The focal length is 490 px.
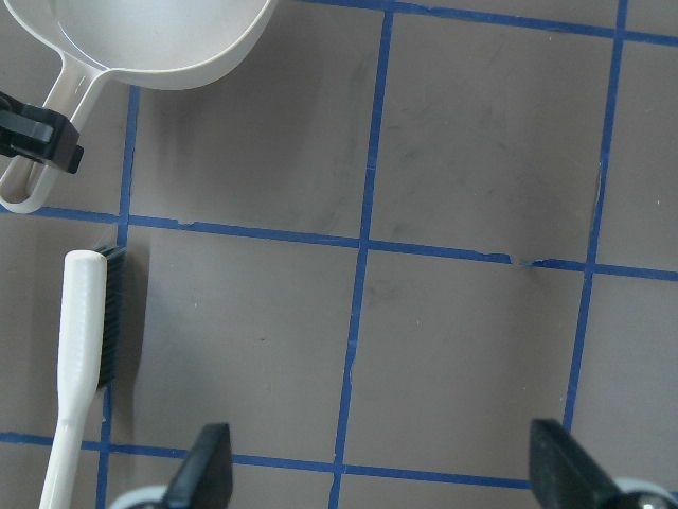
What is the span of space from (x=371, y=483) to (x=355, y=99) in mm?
400

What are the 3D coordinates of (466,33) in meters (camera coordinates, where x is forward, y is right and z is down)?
(0.492, 0.122, -0.219)

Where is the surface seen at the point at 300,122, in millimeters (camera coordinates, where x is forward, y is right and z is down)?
(493, -45, -130)

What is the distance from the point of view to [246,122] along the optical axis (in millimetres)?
492

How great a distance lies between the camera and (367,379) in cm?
51.2

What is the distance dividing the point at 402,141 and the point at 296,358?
0.249 metres

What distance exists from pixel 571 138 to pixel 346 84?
0.775ft

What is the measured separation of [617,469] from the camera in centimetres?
52.5

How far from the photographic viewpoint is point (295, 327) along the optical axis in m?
0.507

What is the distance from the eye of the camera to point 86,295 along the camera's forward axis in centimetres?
44.2

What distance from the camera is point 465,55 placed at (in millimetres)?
493

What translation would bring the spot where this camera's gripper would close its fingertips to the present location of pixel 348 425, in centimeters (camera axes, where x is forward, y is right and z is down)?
(35.5, -0.8, 12.3)

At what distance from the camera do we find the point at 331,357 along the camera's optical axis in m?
0.510

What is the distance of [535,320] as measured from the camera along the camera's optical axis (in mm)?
513

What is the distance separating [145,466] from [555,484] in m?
0.494

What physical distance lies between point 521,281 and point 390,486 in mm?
257

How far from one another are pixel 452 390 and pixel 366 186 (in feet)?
0.764

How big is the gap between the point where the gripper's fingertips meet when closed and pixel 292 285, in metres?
0.351

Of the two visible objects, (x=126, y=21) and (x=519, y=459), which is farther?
(x=519, y=459)

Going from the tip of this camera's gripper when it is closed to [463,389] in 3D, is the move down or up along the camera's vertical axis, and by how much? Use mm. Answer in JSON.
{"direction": "down", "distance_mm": 86}

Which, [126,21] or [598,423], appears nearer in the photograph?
[126,21]

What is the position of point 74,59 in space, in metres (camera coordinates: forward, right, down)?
(0.399, -0.222, -0.157)

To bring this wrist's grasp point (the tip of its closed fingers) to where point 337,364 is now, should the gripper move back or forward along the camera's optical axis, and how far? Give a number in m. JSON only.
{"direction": "forward", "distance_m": 0.351}

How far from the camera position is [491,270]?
50.8 cm
